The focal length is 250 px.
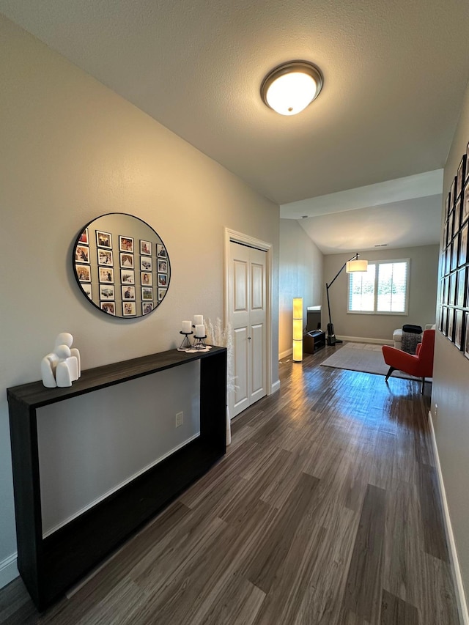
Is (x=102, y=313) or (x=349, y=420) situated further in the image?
(x=349, y=420)

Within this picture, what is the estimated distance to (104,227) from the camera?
1526mm

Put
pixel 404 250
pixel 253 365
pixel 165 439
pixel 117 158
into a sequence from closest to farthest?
pixel 117 158 → pixel 165 439 → pixel 253 365 → pixel 404 250

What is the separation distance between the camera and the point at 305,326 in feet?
21.7

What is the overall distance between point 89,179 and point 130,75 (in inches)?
25.7

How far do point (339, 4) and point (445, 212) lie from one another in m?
1.82

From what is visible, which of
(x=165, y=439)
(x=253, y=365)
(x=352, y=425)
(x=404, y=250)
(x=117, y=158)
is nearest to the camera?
(x=117, y=158)

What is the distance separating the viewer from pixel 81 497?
1518mm

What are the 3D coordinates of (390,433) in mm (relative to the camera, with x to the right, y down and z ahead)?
(1600, 1242, 2545)

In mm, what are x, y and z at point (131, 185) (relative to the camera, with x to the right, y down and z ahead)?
(-704, -872, 1693)

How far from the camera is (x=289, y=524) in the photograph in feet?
5.07

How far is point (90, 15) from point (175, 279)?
1.44 m

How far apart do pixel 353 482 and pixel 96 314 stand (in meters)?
2.21

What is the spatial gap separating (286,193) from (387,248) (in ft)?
17.7

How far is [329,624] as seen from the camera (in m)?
1.07

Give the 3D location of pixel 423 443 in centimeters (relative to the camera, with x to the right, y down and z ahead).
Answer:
(180, 125, 236)

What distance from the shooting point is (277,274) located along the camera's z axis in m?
3.65

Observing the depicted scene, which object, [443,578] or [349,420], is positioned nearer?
[443,578]

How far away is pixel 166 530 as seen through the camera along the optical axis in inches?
59.4

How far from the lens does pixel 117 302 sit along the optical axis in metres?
1.62

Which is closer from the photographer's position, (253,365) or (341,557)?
(341,557)

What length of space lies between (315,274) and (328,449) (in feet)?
19.3

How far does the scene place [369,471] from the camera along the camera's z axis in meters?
2.00
